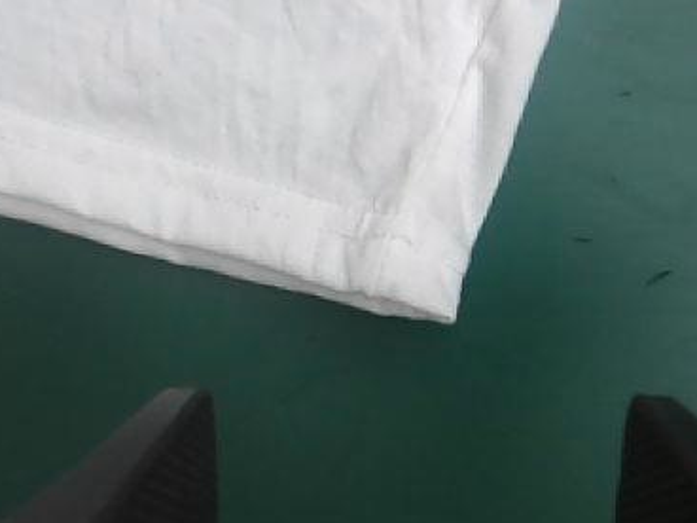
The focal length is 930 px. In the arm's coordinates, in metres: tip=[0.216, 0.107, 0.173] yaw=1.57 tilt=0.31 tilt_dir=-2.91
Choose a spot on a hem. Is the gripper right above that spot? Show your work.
Hem: pixel (417, 300)
Going straight down, the gripper lands at: (444, 332)
Offset right in the picture ≈ -0.006 m
Offset up in the picture ≈ 0.009 m
Picture right, in the arm's axes = (cos(yaw), sin(yaw)) = (cos(1.57), sin(1.57)) = (0.001, 1.000)
Picture up, in the arm's axes = (-sin(yaw), cos(yaw)) = (-1.000, 0.001)
Move = offset right × picture right + offset up × picture up = -0.006 × (0.001, 1.000) + 0.009 × (-1.000, 0.001) = (-0.009, -0.006) m
Target = tip + move = (0.216, 0.107) + (-0.009, -0.006) = (0.207, 0.101) m
Distance to move = √((-0.009)² + (-0.006)²) = 0.011 m
Lined up (within 0.02 m)? 0.011 < 0.02, so yes
